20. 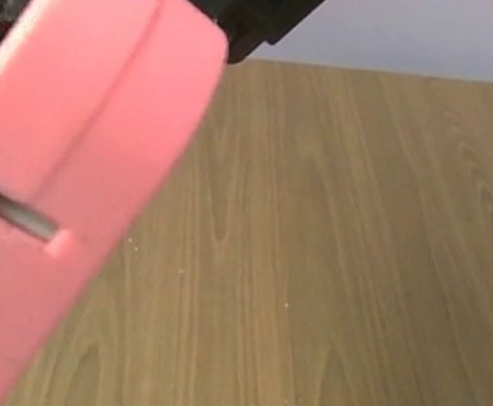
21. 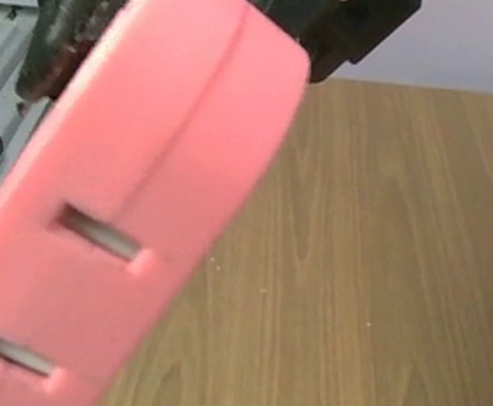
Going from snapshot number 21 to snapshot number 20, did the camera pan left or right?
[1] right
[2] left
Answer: [1]
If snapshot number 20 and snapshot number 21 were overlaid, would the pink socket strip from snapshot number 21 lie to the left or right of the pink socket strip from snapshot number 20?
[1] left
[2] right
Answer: [2]
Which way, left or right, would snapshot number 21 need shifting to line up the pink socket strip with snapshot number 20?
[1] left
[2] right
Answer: [1]
